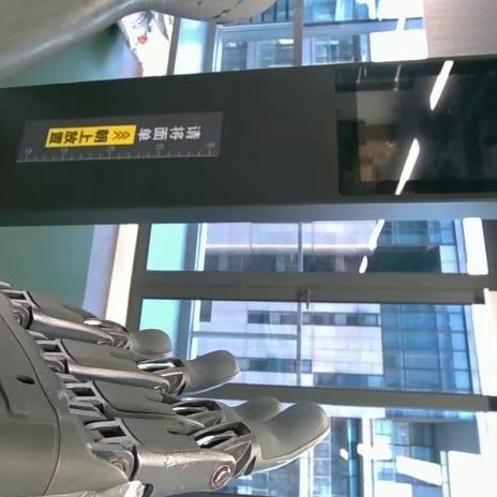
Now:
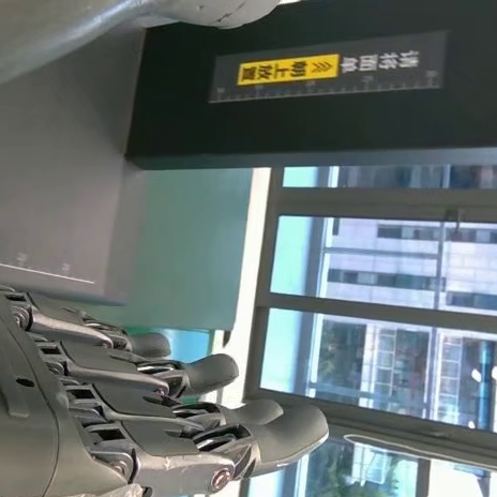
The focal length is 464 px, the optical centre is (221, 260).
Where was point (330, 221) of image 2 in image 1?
[197, 306]
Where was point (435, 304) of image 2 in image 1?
[303, 385]
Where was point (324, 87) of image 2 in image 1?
[122, 152]
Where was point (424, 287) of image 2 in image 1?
[293, 369]
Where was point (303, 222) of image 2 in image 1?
[171, 307]
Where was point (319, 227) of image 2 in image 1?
[187, 312]
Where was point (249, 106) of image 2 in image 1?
[56, 167]
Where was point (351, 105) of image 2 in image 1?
[145, 168]
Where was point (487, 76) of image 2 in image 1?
[254, 147]
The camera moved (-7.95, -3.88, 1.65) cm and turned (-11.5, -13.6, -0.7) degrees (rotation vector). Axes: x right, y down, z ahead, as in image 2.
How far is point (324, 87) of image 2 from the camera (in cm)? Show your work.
In image 1: (122, 152)
Lens distortion: small
Without the rotation = (122, 152) rotated by (11.5, 13.6, 0.7) degrees = (233, 50)
Disparity in x = 233 - 324 = -91 px
Pixels from centre = 233 - 221 = 12 px
Depth = (focal length · move right - pixels from centre · move ahead) / disparity = (464 · (-7.95) - 12 · 1.65) / (-91) = (-3688.8 - 19.8) / (-91) = -3708.6 / (-91) = 40.8 cm
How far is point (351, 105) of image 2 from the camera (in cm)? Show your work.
In image 1: (145, 168)
Lens distortion: small
Without the rotation = (145, 168) rotated by (11.5, 13.6, 0.7) degrees = (257, 67)
Disparity in x = 257 - 351 = -94 px
Pixels from centre = 257 - 221 = 36 px
Depth = (focal length · move right - pixels from centre · move ahead) / disparity = (464 · (-7.95) - 36 · 1.65) / (-94) = (-3688.8 - 59.4) / (-94) = -3748.2 / (-94) = 39.9 cm
